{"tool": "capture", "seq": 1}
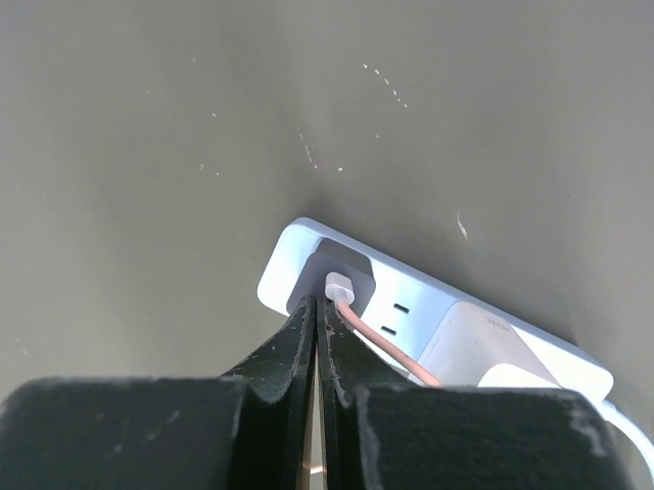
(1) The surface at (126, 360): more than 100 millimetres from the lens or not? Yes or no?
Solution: Yes
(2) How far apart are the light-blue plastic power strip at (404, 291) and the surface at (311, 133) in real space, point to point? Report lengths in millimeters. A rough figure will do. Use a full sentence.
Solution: The direct distance between the light-blue plastic power strip at (404, 291) and the surface at (311, 133) works out to 89 millimetres.
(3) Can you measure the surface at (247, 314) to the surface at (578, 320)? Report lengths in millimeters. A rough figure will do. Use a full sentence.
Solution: Between the surface at (247, 314) and the surface at (578, 320), the distance is 179 millimetres.
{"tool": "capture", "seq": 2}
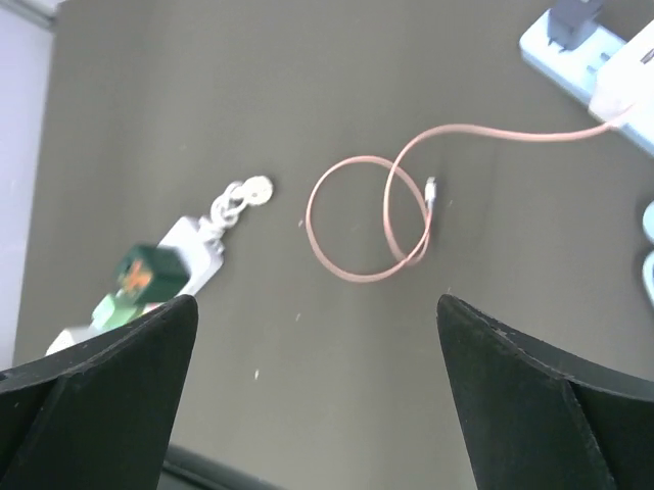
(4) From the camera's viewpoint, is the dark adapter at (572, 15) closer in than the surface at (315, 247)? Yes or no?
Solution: Yes
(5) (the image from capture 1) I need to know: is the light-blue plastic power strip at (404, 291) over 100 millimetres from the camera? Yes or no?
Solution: Yes
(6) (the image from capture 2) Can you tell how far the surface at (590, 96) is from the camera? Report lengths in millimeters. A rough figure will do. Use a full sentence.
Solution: Looking through the camera, the surface at (590, 96) is about 319 millimetres away.
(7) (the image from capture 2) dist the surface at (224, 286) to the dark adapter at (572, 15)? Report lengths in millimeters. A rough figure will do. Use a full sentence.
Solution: The surface at (224, 286) and the dark adapter at (572, 15) are 439 millimetres apart.
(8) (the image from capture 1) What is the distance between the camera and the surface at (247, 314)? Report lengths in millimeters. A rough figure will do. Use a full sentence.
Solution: The range from the camera to the surface at (247, 314) is 223 millimetres.
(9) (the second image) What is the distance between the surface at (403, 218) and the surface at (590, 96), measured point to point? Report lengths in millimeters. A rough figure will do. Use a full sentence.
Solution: From the surface at (403, 218) to the surface at (590, 96) it is 186 millimetres.
